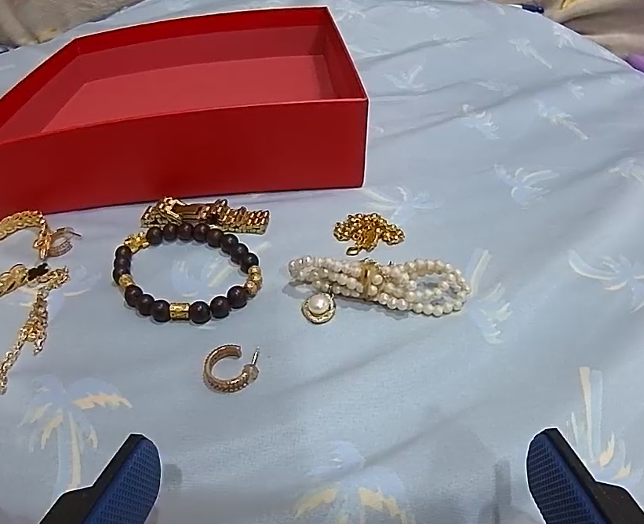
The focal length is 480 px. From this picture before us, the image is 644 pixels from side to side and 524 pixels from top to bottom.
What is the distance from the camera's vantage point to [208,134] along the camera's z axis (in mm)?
225

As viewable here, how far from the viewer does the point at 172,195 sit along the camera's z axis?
24.5cm

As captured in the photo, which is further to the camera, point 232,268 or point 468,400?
point 232,268

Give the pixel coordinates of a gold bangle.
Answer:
(1,264)

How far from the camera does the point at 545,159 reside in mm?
289

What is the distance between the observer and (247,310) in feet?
0.61

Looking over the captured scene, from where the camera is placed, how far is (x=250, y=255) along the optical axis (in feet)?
0.66

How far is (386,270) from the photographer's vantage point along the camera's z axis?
187 mm

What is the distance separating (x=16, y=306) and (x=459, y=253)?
0.20m

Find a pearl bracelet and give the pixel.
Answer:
(382, 283)

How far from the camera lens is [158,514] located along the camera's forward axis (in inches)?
4.86

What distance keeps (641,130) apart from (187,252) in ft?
1.25

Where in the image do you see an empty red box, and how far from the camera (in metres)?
(154, 172), 0.235 metres

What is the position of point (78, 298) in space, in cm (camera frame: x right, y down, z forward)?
(-10.6, 1.4, 19.2)

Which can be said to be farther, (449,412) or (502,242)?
(502,242)

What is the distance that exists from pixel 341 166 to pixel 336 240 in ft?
0.15

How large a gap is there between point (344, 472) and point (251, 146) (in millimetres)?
158

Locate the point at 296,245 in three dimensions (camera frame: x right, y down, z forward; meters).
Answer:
(-0.011, -0.007, 0.218)

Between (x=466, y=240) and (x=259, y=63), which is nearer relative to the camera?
(x=466, y=240)

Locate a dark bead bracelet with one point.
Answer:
(184, 274)

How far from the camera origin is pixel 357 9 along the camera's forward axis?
1.609ft

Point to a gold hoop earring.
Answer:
(229,370)
